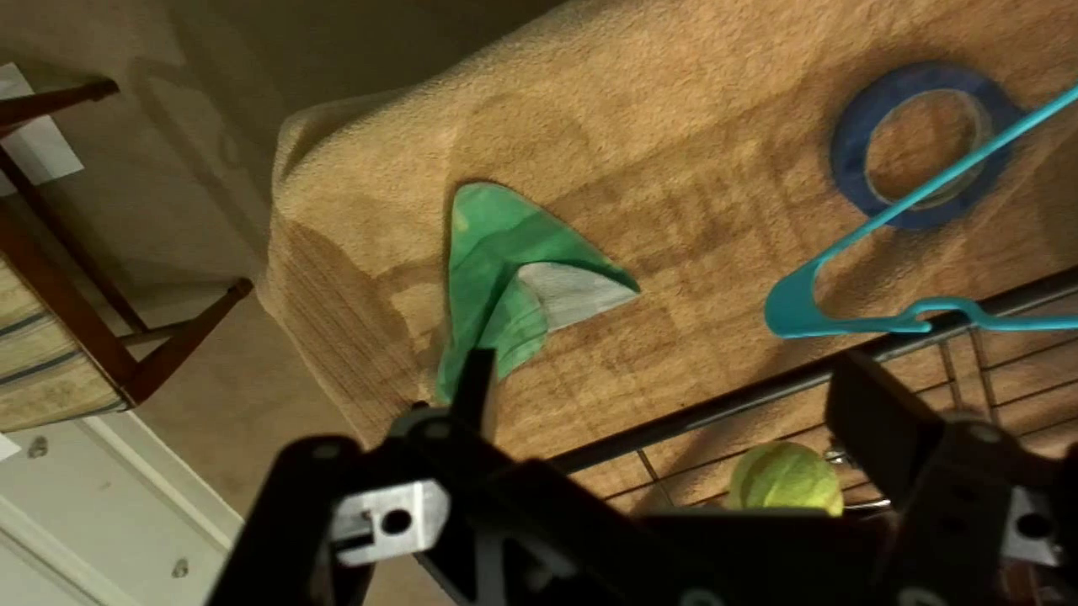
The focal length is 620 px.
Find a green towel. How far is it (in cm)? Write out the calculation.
Pixel: (533, 280)
Edge pixels: (453, 204), (541, 346)
Span in pixels = √((541 - 453)² + (346 - 204)²) = 167 px
Physical span ≈ 13.5 cm
Depth = focal length · physical span / span in pixels = 620 · 13.5 / 167 = 50.1 cm
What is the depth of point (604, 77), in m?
0.419
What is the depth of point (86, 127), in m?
1.240
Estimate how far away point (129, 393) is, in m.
1.017
